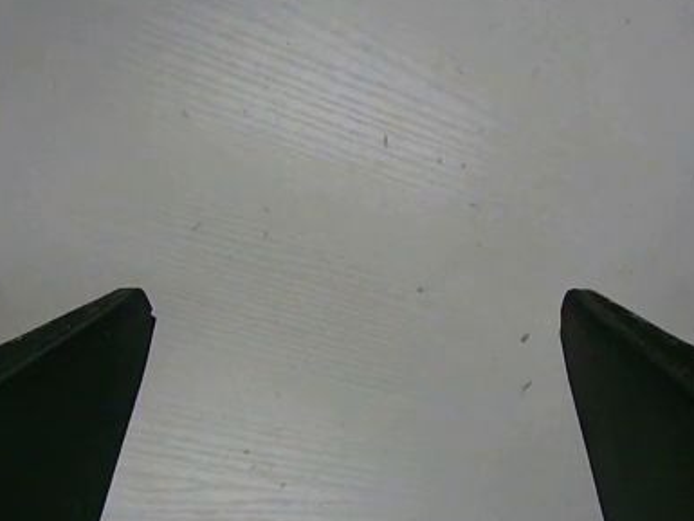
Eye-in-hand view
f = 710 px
Estimate how far from the lens the spot at pixel (213, 128) is. [inches] Return JSON.

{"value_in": 11.3}

How far away from the viewer does the spot at pixel (127, 213) sit? [inches] Return JSON.

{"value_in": 11.0}

Tell me which of the spot at pixel (114, 336) and the spot at pixel (352, 505) sits nearer to the lens. Return JSON.

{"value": "spot at pixel (114, 336)"}

Estimate how far from the lens the spot at pixel (483, 507) is. [inches] Return JSON.

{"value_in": 14.6}

between the spot at pixel (89, 426) and the spot at pixel (260, 211) which is further from camera
Return JSON.

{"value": "spot at pixel (260, 211)"}

